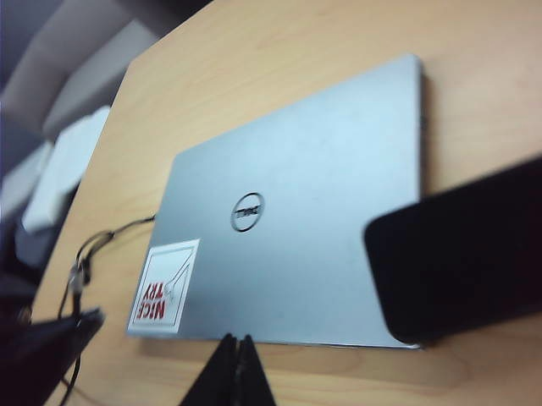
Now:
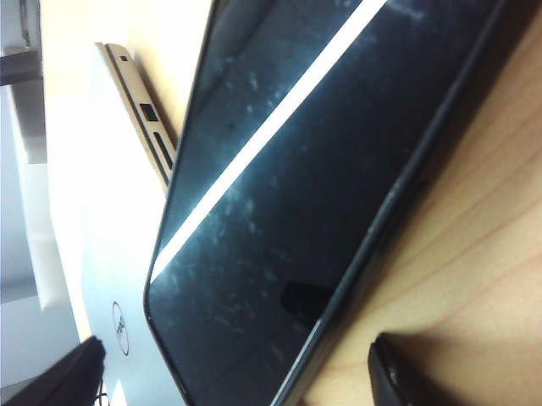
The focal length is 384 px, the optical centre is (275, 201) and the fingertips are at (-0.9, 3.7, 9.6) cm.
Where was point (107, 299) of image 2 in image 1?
[236, 189]
